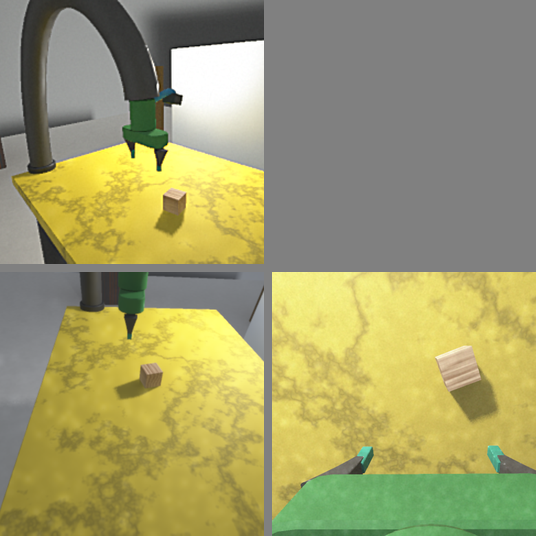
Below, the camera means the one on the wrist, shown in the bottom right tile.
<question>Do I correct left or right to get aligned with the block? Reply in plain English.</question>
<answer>The lateral correction needed for the block is to the right.</answer>
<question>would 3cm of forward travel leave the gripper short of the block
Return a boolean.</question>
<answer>True</answer>
